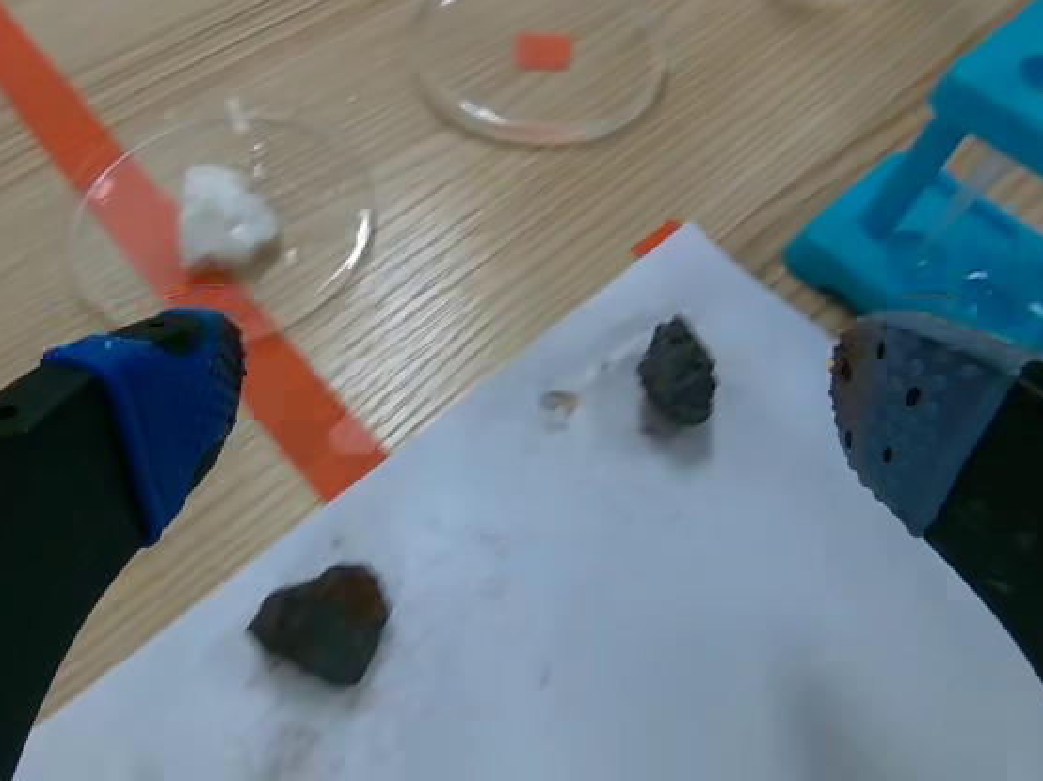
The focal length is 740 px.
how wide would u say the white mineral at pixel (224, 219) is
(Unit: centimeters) 3 cm
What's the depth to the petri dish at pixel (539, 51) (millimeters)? 270 mm
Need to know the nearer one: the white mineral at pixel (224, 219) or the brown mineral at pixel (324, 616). The brown mineral
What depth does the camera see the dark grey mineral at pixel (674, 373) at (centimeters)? 18 cm
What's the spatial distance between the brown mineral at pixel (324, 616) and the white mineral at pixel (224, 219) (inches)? 5 in
